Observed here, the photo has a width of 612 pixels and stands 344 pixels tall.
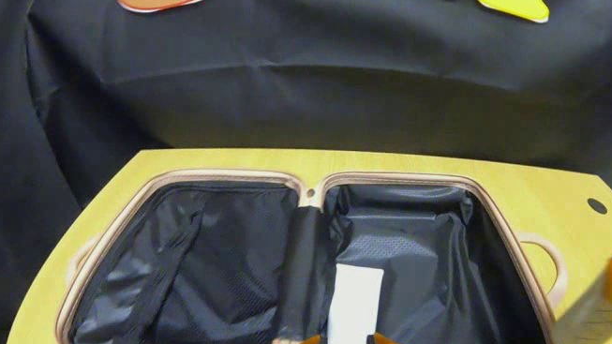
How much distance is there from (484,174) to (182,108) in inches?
22.56

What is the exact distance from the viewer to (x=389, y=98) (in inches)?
18.57

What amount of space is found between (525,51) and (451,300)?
0.481 metres

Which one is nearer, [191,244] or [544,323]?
[544,323]

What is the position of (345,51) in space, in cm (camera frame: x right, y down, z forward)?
(5.4, -21.8, 43.2)

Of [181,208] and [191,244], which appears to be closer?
[191,244]

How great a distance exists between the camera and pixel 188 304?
0.221 meters

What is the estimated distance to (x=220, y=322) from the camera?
0.676 ft

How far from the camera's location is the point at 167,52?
43.9 cm

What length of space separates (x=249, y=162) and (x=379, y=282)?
12.97 inches

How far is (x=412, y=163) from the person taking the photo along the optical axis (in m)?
0.514

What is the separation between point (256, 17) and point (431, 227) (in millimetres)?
440

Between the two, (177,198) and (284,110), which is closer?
(177,198)

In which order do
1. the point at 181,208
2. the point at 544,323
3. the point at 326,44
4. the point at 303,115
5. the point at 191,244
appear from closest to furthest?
the point at 544,323 → the point at 191,244 → the point at 181,208 → the point at 326,44 → the point at 303,115

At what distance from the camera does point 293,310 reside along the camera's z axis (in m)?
0.202

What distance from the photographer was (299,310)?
202 mm

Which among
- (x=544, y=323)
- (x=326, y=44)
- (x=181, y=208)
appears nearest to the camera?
(x=544, y=323)

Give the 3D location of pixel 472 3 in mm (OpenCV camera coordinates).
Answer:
(246, -328, 353)

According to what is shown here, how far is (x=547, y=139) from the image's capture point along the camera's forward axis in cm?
46.9

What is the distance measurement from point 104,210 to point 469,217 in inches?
21.85

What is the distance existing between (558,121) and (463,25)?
0.995 ft

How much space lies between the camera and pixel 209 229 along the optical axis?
1.014ft

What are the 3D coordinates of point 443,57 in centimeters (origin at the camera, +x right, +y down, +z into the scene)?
(21.2, -22.1, 41.6)
